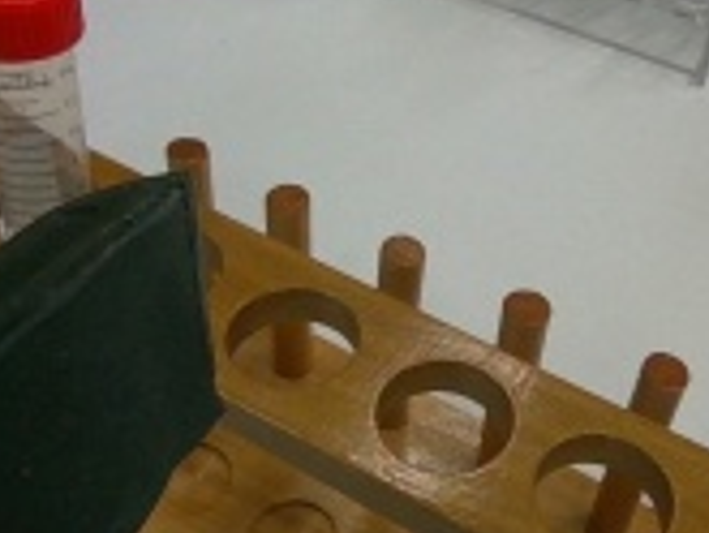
How far away from the viewer does the spot at (x=320, y=333) sit?
Close to 28 cm.
In this picture, how far from the camera is the spot at (x=590, y=169)?
33 cm or so.
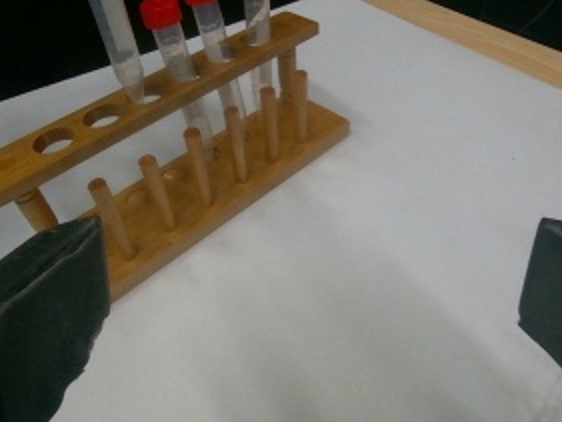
How far away from the viewer does the spot at (x=49, y=191) sit?
Close to 33 cm.
In this picture, how far from the camera is the spot at (x=25, y=301)?
6 cm or so.
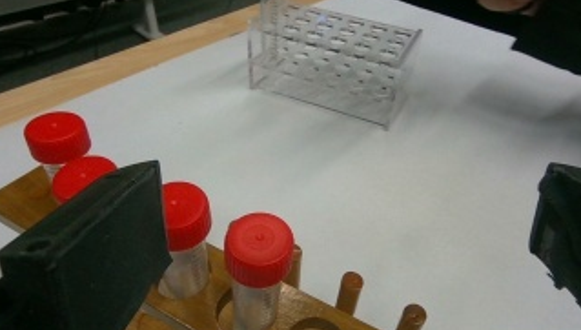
How far away from the viewer does the spot at (x=487, y=84) sit?
Close to 45 cm.
In this picture, how far from the camera is the spot at (x=277, y=223)?
12 cm or so.
